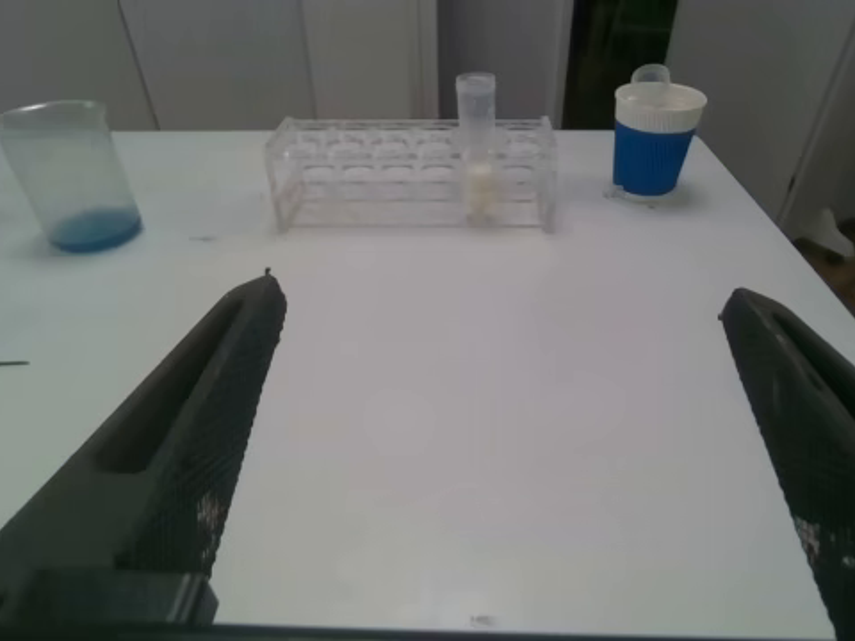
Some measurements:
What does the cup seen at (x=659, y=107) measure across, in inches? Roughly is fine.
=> ~3 inches
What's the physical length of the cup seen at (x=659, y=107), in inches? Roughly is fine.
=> ~4 inches
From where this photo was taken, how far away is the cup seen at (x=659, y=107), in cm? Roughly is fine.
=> ~50 centimeters
